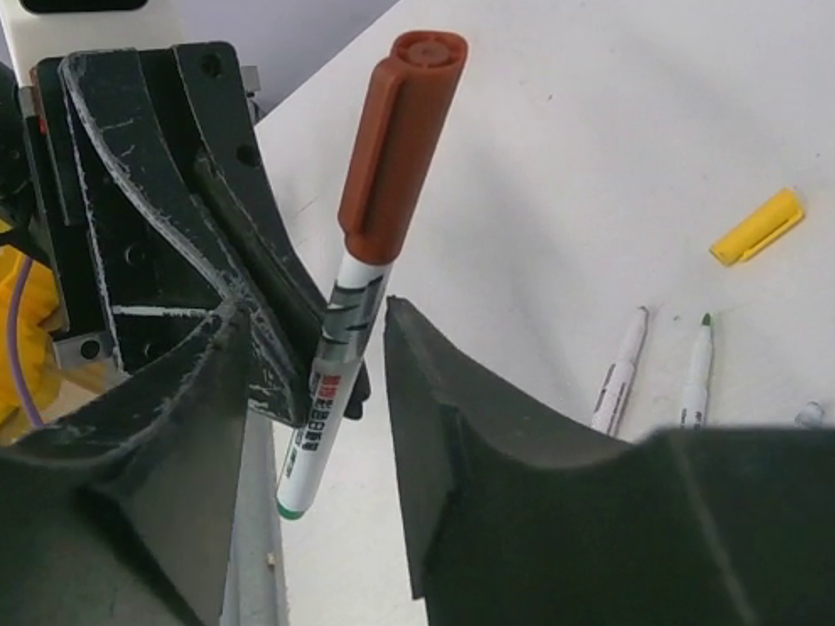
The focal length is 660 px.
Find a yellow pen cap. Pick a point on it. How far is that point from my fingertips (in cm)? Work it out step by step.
Where the fingertips would meet: at (318, 310), depth ≈ 14.9 cm
Yellow pen cap: at (781, 211), depth ≈ 28.8 cm
Ahead = object depth - fingertip depth = 28.8 - 14.9 = 13.9 cm
Right of the fingertips ≈ 20.4 cm
Down from the fingertips ≈ -2.7 cm
Distance = sqrt(ahead^2 + right^2 + down^2) = sqrt(13.9^2 + 20.4^2 + (-2.7)^2) = 24.8 cm
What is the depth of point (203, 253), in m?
0.17
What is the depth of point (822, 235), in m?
0.28
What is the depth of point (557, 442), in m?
0.07
